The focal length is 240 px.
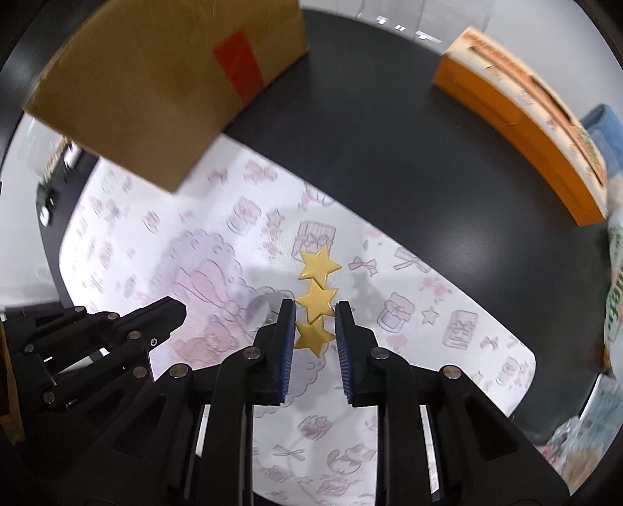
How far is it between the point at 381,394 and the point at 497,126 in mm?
358

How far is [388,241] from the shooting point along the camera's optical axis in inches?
10.10

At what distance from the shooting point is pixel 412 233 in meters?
0.26

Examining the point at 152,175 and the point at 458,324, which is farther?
the point at 458,324

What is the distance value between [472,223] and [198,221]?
0.34m

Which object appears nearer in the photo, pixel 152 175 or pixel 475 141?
pixel 152 175

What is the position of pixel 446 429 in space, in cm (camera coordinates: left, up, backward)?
(-3.9, -5.4, -4.7)

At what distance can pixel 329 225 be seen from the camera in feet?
0.86

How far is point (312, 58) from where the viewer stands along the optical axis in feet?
0.97

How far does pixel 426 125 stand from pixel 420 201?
11.5 centimetres

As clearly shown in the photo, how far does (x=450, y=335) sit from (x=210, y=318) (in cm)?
28.9

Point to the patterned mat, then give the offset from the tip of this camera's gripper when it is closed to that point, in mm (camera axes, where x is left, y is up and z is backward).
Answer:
(117, 249), offset (314, 32, -160)

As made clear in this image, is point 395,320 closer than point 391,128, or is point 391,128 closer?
point 395,320

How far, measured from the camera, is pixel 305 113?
11.17 inches

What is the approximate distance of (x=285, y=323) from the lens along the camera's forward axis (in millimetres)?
100

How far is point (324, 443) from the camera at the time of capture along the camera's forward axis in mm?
233

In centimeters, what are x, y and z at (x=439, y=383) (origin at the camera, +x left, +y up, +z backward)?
(-4.3, -4.6, -6.3)

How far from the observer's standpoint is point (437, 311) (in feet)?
0.79
